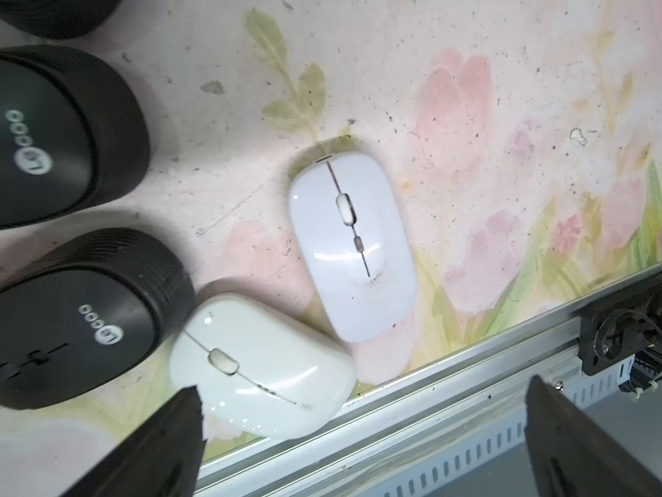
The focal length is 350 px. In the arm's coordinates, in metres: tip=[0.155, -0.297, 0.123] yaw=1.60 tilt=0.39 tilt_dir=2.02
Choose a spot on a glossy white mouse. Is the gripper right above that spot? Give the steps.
Glossy white mouse: at (347, 222)
Where the gripper would land: (302, 258)
Gap right in the image ≈ 0.024 m
Gap up in the image ≈ 0.017 m
Image right, in the arm's axes = (cos(yaw), sin(yaw)) = (cos(1.60), sin(1.60)) = (-0.029, 1.000)
Image up, in the arm's axes = (-sin(yaw), cos(yaw)) = (-1.000, -0.029)
Move = gap right × image right + gap up × image up = 0.024 × (-0.029, 1.000) + 0.017 × (-1.000, -0.029) = (-0.018, 0.024) m
New position = tip + move = (0.155, -0.297) + (-0.018, 0.024) = (0.137, -0.273) m
Distance to move = √((-0.018)² + 0.024²) = 0.030 m
Lined up (within 0.02 m)? 0.030 ≥ 0.02, so no
